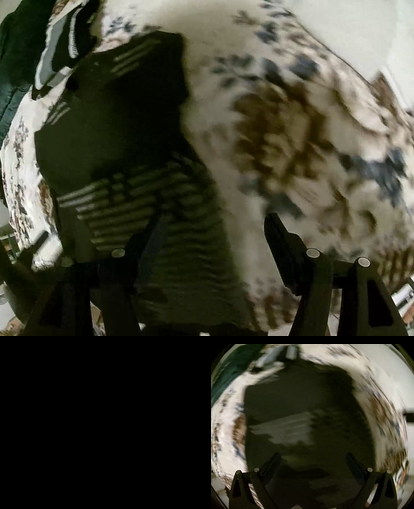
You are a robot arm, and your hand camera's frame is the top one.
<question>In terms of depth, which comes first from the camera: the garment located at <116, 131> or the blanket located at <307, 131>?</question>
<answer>The blanket.</answer>
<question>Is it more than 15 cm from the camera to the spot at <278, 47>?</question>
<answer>Yes.</answer>
